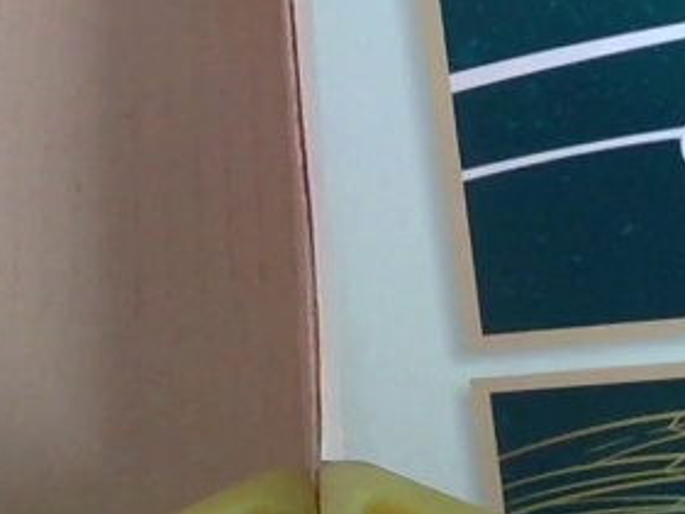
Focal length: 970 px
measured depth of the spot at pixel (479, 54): 50.6 centimetres.
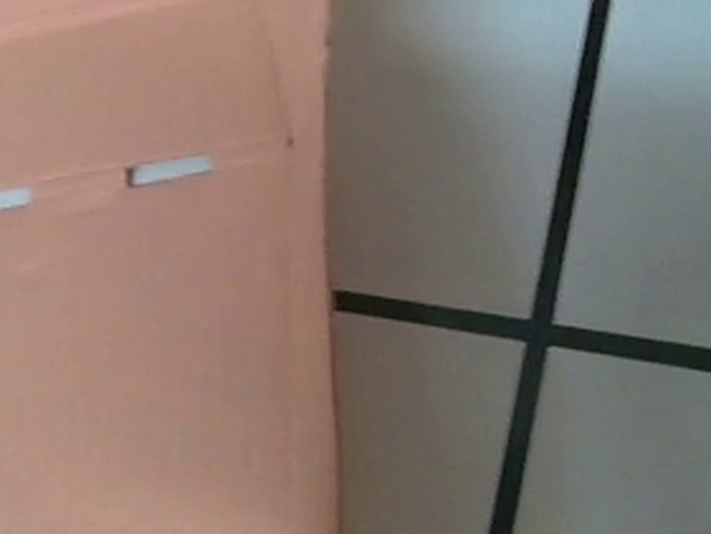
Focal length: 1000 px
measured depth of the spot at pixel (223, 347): 19.4 centimetres.
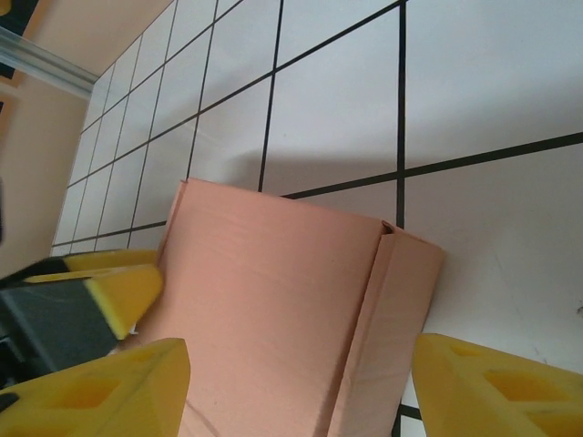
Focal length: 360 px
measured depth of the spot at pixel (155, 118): 39.7 centimetres.
